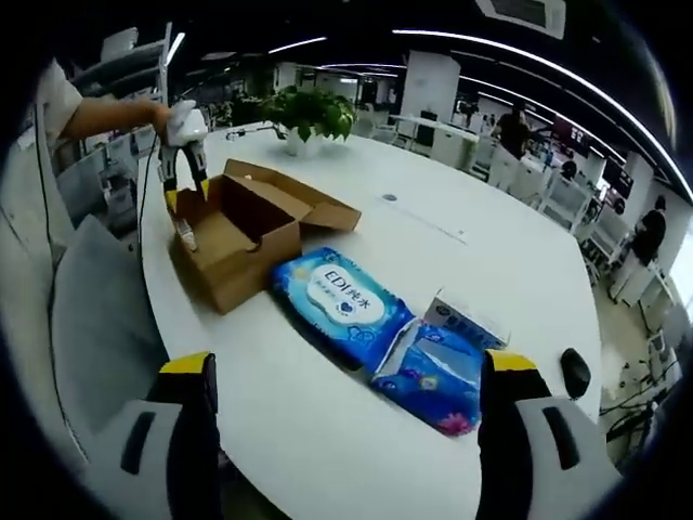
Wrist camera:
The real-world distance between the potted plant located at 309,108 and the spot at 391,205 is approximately eighteen inches.
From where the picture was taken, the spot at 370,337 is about ten inches away.
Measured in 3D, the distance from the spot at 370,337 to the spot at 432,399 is four inches.
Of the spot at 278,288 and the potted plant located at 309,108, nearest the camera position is the spot at 278,288.
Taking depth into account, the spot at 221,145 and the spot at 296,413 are fifty-one inches apart.
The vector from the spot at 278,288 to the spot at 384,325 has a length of six inches.
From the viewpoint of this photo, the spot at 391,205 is twenty-two inches away.
